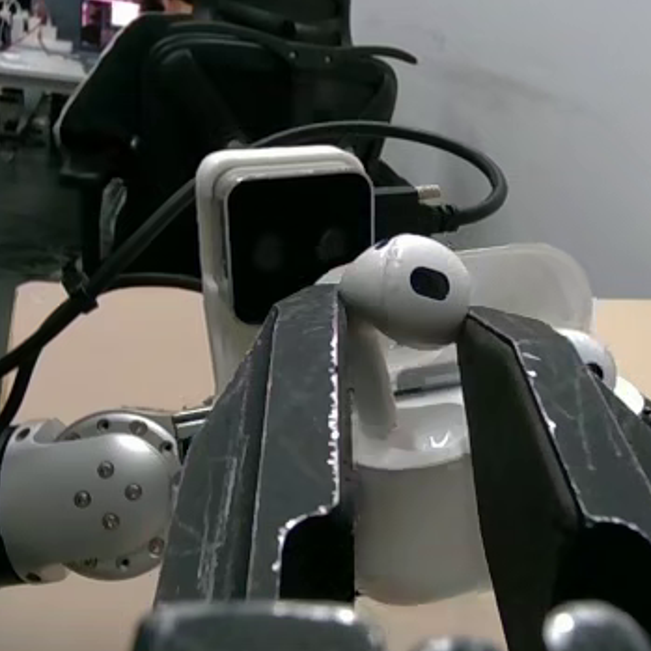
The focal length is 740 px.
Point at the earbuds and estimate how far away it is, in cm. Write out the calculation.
Pixel: (405, 290)
Edges: (354, 261), (463, 315)
Size in the image = √((463 - 354)² + (315 - 261)²) = 122 px
True size ≈ 1.7 cm
Distance from the camera = focal length · true size / size in the image = 740 · 1.7 / 122 = 10.3 cm
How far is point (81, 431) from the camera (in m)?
0.258
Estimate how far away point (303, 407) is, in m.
0.067
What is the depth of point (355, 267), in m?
0.104
